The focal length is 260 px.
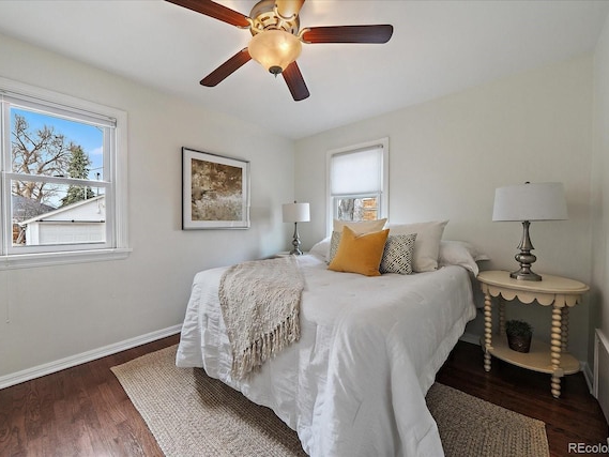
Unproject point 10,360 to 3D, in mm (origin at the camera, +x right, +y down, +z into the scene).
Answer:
(-2074, 926, 1769)

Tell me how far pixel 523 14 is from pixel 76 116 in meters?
3.26

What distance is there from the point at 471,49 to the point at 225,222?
2.75 meters

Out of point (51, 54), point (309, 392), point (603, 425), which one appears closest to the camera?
point (309, 392)

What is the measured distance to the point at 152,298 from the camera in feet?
8.25

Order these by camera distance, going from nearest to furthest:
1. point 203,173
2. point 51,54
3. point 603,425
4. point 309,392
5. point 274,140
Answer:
point 309,392 < point 603,425 < point 51,54 < point 203,173 < point 274,140

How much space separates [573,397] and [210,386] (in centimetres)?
235

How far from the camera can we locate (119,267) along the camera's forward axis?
229cm

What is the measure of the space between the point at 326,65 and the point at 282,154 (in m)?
1.78

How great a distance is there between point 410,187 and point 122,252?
2.92 metres

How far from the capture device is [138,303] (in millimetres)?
2419

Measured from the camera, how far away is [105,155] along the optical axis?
2.26 meters

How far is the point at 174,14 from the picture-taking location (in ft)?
5.23

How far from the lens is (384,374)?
1049 mm

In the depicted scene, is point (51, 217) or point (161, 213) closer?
point (51, 217)

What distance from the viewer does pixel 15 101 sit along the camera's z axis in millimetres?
1801

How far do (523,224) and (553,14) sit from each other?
1.31m

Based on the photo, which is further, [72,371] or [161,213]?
[161,213]

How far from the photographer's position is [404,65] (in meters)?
2.16

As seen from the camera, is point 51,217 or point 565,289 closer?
point 565,289

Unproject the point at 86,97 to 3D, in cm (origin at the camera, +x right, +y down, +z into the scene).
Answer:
(-181, -108, 210)

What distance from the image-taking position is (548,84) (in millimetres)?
2174

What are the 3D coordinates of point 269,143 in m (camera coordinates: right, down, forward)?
(-0.50, -1.18, 3.64)
